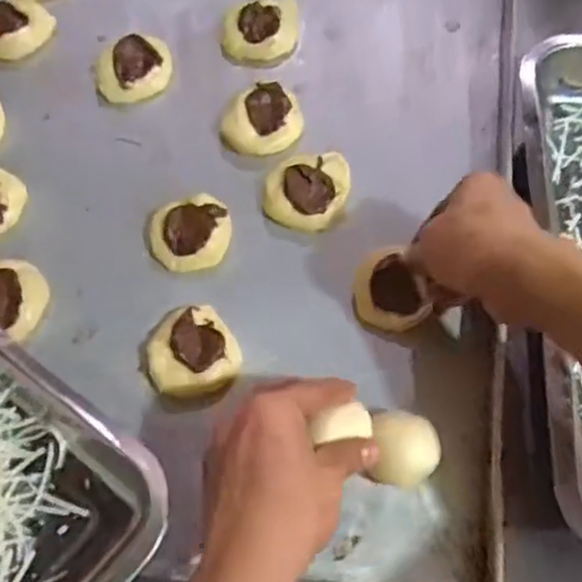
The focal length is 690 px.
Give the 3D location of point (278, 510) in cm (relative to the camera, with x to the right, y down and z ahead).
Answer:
(-0.6, 9.8, 30.2)

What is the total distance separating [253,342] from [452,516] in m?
0.161

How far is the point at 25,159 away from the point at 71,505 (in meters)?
0.256

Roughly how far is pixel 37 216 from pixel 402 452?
0.295 m

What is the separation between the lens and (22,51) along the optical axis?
54.5 cm

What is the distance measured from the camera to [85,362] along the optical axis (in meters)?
0.446

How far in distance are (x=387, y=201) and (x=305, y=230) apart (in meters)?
0.059

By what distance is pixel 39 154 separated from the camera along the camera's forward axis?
1.672ft

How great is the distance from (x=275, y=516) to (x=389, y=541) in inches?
4.25

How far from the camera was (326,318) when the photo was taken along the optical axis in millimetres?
441

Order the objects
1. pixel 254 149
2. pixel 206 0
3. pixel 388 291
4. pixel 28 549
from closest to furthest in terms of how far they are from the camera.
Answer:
pixel 28 549
pixel 388 291
pixel 254 149
pixel 206 0

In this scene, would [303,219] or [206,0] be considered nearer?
[303,219]

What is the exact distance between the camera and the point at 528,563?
370 millimetres

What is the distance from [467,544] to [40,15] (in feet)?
1.596

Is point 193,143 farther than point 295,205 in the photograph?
Yes

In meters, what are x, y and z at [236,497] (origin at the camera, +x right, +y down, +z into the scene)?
(-0.024, 0.092, 0.303)

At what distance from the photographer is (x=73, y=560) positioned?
362 millimetres

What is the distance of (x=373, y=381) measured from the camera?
1.372 ft

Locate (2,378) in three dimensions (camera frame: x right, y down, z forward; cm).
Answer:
(-16.8, 5.1, 41.0)

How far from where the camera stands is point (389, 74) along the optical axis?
52.1cm

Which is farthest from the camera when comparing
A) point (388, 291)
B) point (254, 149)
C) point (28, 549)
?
point (254, 149)

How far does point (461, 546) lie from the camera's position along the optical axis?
37.3 cm

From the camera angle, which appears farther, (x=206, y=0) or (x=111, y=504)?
(x=206, y=0)
